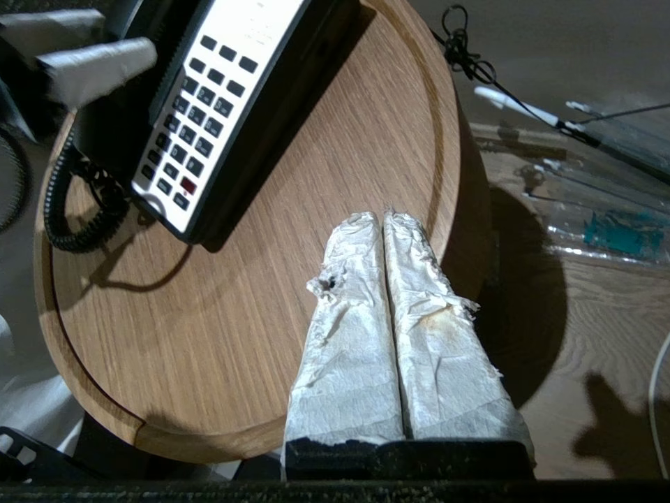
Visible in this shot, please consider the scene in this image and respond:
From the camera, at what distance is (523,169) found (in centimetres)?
81.2

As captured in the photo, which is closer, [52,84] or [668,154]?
[52,84]

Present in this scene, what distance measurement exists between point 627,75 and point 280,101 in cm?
44.4

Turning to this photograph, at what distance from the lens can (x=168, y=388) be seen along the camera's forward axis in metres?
0.341

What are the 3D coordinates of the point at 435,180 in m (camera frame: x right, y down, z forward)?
(0.061, -0.043, 0.273)

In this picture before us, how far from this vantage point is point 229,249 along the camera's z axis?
1.112 ft

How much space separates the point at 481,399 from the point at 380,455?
0.020m

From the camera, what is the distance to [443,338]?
83 mm

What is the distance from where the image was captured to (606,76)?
0.530m

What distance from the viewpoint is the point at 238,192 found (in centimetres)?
32.6

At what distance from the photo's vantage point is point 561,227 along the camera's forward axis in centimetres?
76.7

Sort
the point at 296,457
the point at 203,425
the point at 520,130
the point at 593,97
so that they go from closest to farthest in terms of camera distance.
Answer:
the point at 296,457
the point at 203,425
the point at 593,97
the point at 520,130

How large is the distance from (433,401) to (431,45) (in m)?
0.266

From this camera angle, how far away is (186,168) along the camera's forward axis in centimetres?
31.8

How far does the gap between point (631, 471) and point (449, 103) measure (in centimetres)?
74.1

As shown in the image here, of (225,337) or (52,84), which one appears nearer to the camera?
(52,84)

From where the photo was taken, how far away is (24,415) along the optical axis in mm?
659

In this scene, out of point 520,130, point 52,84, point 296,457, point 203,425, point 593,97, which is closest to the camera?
point 296,457

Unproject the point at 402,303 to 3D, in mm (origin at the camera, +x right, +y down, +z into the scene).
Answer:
(13, 10, 90)

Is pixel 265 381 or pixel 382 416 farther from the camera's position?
pixel 265 381

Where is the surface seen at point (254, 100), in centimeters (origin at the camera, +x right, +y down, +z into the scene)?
(-5.2, -9.7, 29.1)

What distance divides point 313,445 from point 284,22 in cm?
27.9

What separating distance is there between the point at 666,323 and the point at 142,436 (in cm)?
75.5
